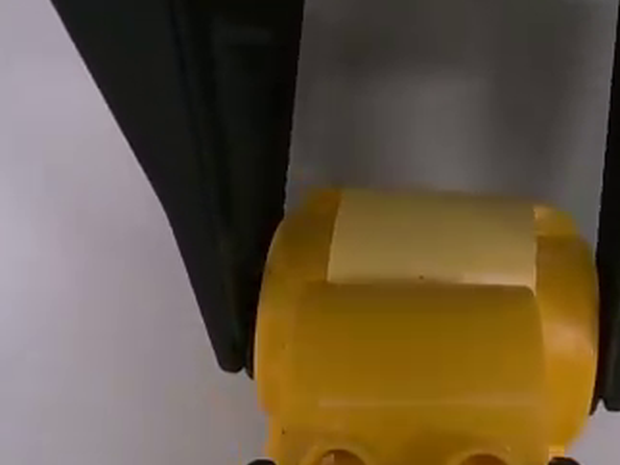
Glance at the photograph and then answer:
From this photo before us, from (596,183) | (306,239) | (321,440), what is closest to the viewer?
(321,440)

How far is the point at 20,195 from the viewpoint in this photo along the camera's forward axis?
0.162 metres

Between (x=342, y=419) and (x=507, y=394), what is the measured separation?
20 millimetres

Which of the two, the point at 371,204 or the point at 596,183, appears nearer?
the point at 371,204

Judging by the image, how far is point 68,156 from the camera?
0.531ft

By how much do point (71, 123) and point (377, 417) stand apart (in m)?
0.105

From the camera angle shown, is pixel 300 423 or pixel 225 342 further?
pixel 225 342

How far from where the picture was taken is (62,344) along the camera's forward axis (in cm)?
15.5

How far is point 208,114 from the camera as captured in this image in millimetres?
105

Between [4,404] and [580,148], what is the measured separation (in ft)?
0.413

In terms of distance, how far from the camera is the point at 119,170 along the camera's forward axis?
0.160 metres

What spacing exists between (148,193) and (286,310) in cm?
6.1

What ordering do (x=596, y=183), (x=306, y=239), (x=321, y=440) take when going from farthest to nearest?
(x=596, y=183) → (x=306, y=239) → (x=321, y=440)

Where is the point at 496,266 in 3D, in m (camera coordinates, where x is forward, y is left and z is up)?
(0.106, -0.027, -0.005)

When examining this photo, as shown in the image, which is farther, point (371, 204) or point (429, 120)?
point (429, 120)

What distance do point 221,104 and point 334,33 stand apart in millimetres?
57

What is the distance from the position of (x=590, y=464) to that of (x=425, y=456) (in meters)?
0.069

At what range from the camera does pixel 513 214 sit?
0.370ft

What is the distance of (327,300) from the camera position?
0.100 m

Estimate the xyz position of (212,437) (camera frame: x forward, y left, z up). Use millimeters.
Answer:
(148, 19, -40)

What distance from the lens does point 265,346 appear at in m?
0.110

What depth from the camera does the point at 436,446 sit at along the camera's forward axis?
0.278 feet

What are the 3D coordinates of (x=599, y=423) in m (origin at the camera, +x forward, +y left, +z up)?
(0.139, -0.056, -0.037)
